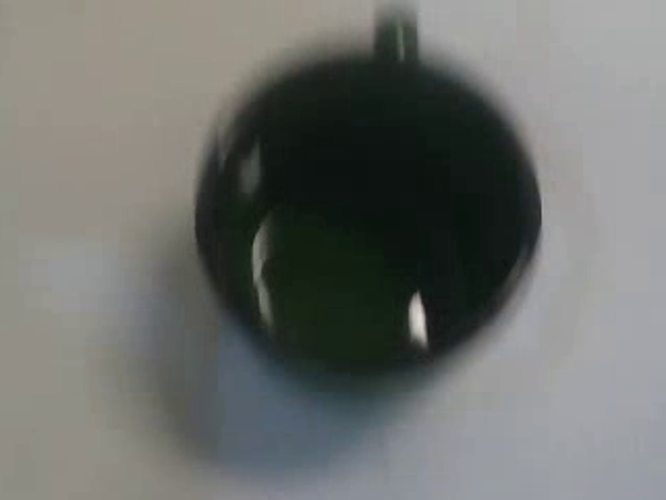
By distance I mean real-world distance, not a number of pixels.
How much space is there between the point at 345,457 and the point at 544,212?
0.349 ft

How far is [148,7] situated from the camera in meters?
0.438

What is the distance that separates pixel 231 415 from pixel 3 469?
2.85 inches

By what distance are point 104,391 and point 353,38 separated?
0.148 meters

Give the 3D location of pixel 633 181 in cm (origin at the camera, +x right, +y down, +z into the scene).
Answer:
(10.1, -2.3, 42.4)

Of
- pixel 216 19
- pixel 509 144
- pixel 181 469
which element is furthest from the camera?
pixel 216 19

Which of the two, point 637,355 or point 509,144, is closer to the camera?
point 509,144

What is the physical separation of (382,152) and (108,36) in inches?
4.61

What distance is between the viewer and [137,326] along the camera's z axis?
0.403 meters

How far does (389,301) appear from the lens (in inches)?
15.36

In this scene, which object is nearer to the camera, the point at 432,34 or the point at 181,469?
the point at 181,469

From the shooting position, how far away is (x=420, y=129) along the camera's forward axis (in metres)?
0.366

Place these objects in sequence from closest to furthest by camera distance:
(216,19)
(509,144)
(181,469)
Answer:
(509,144) → (181,469) → (216,19)

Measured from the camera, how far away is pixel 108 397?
39.5 centimetres

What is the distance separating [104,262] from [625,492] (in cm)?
18.2

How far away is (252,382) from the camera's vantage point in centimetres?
39.8

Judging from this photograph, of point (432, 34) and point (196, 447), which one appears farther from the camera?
point (432, 34)

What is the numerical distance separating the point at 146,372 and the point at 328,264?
0.223ft

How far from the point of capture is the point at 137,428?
0.393 meters

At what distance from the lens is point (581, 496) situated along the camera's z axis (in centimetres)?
39.0

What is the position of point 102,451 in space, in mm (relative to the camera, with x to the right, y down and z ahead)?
(-72, 63, 390)

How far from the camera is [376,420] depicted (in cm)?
39.5

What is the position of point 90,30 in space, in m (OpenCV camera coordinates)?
(-0.083, -0.075, 0.434)
